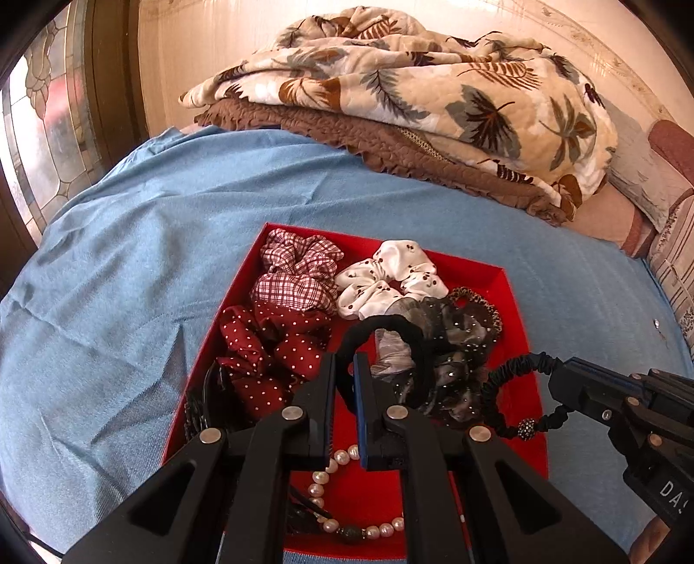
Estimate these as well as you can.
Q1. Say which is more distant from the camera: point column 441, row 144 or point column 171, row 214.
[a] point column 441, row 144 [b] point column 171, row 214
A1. a

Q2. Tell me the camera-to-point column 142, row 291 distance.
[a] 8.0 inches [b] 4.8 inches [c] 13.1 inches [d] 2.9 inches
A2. a

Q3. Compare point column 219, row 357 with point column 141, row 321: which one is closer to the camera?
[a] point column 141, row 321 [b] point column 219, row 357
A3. b

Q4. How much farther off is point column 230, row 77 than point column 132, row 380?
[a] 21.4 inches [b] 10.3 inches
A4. b

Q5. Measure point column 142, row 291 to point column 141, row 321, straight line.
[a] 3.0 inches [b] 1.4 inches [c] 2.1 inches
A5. b

